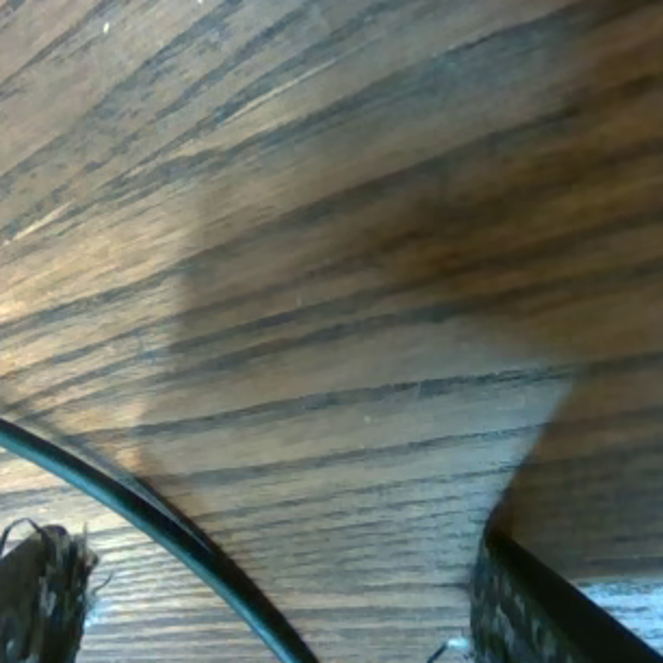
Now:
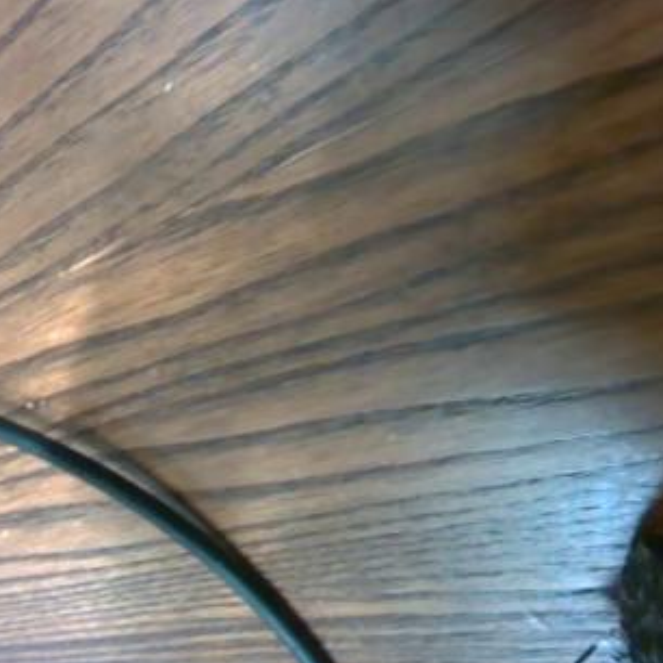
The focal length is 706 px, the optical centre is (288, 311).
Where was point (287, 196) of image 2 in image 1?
[243, 150]
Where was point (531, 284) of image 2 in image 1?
[519, 247]
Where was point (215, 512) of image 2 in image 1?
[181, 498]
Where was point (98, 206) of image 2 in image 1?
[40, 167]
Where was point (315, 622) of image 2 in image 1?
[291, 614]
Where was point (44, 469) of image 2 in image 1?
[2, 453]
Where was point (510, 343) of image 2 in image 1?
[495, 314]
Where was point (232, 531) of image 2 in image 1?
[201, 519]
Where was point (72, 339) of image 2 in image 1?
[22, 314]
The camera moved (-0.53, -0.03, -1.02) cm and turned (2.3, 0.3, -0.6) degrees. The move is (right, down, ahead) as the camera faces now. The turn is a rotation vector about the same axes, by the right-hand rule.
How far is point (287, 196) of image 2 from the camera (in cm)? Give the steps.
In image 1: (243, 150)
Lens distortion: small
Without the rotation = (243, 150) rotated by (-2.3, -0.3, 0.6) degrees = (241, 179)
Shift in x = 241 - 287 = -46 px
Pixels from centre = 241 - 288 = -47 px
Depth = (focal length * move right - pixels from centre * move ahead) / shift = (706 * (-0.53) - (-47) * (-1.02)) / (-46) = (-374.18 - 47.94) / (-46) = -422.12 / (-46) = 9.2 cm
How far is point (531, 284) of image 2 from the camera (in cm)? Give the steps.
In image 1: (519, 247)
Lens distortion: small
Without the rotation = (519, 247) rotated by (-2.3, -0.3, 0.6) degrees = (515, 278)
Shift in x = 515 - 531 = -16 px
Pixels from centre = 515 - 288 = 227 px
Depth = (focal length * move right - pixels from centre * move ahead) / shift = (706 * (-0.53) - 227 * (-1.02)) / (-16) = (-374.18 - (-231.54)) / (-16) = -142.64 / (-16) = 8.9 cm
